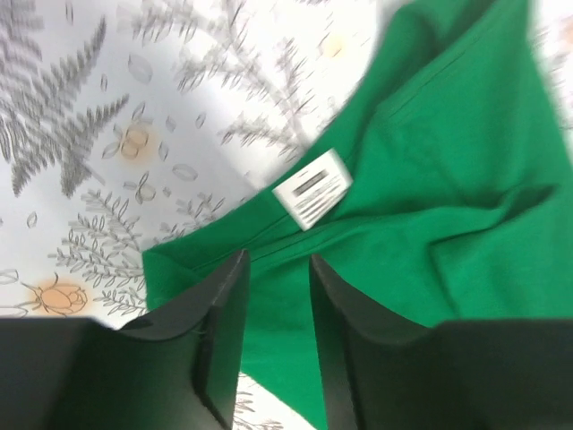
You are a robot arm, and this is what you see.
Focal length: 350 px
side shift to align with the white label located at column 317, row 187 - right by 0.8 inches
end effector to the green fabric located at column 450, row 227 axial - 1.4 inches
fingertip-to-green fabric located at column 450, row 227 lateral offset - right by 3.7 inches
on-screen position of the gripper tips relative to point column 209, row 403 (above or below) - above
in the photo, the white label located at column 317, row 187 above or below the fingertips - above
